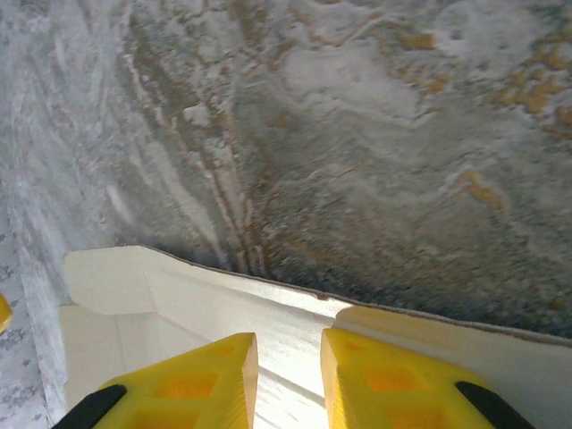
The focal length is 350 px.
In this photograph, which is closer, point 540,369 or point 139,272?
point 540,369

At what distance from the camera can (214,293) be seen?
0.133 meters

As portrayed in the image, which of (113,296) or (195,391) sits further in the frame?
(113,296)

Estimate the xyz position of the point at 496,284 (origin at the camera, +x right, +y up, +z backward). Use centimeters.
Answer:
(4.0, -1.3, -6.7)

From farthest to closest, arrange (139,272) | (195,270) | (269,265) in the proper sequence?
(139,272) > (195,270) > (269,265)

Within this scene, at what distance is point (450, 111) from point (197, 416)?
0.071 m

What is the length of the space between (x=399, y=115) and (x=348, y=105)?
14mm

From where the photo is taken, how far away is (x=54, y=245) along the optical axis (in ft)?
1.085

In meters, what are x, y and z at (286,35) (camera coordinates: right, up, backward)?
(0.000, 0.047, -0.091)

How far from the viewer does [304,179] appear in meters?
0.096

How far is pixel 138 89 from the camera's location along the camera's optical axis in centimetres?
15.5

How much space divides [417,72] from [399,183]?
23 millimetres

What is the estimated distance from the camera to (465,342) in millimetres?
68

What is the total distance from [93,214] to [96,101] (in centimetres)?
7.8

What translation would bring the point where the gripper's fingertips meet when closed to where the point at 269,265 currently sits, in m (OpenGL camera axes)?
(-0.007, 0.019, -0.020)

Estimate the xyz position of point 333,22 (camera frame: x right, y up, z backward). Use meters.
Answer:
(0.011, 0.045, -0.081)

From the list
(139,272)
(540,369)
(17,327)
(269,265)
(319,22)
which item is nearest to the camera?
(540,369)

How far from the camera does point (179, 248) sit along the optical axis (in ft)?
0.507

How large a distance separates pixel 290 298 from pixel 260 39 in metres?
0.074

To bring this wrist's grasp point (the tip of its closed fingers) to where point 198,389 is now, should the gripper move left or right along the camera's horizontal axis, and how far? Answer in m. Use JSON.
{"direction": "left", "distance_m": 0.019}

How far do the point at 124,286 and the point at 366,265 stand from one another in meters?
0.142

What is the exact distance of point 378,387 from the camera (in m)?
0.070

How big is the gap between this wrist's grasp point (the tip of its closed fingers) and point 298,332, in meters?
0.011

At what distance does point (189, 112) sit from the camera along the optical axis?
0.130m

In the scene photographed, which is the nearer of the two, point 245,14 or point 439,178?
point 439,178

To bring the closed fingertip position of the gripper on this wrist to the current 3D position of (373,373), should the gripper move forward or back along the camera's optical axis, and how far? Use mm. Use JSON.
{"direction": "back", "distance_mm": 23}

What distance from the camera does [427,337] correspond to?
73 mm
